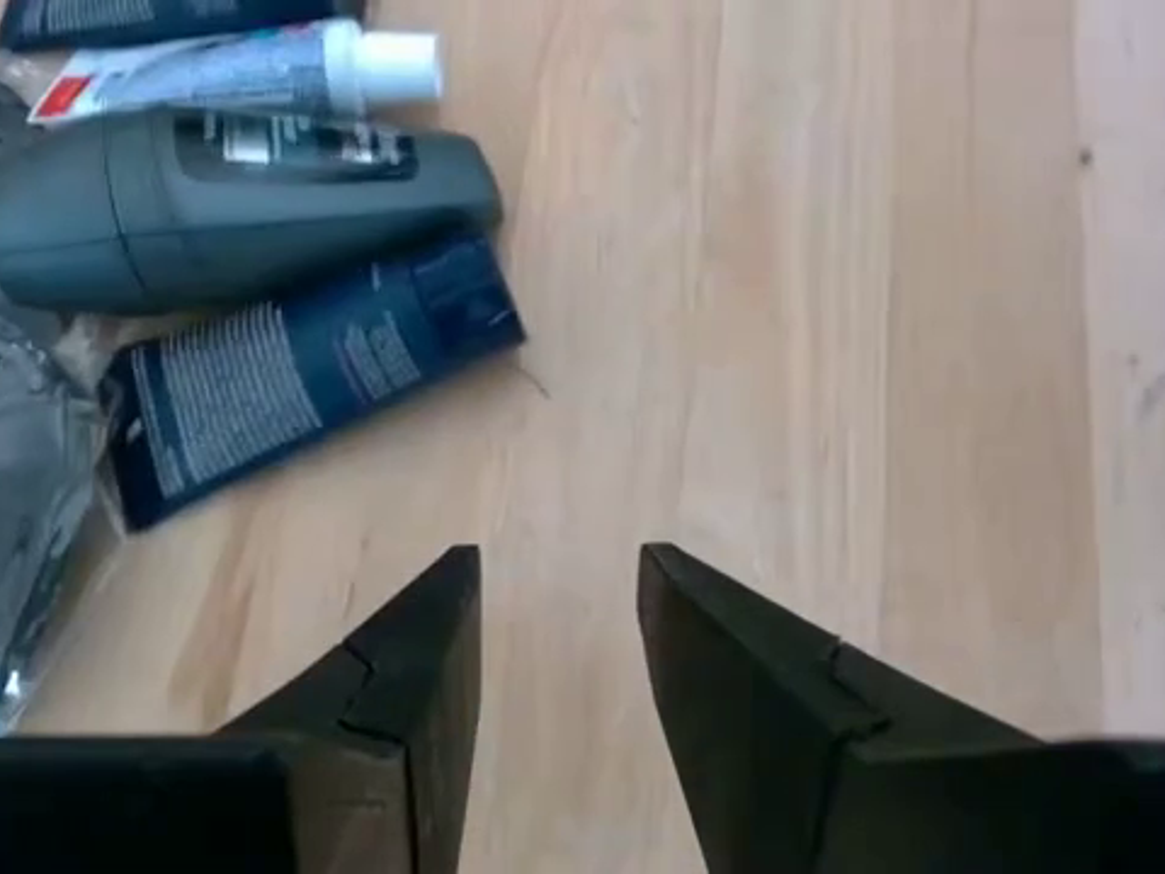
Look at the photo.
[INFO] the dark blue packet near (226, 392) grip opening: 3.2 centimeters
[INFO] distance camera to the white printed tube: 18.9 centimeters
[INFO] the dark blue packet near (226, 392) range from camera: 17.6 centimeters
[INFO] length of the dark blue packet near (226, 392): 10.0 centimeters
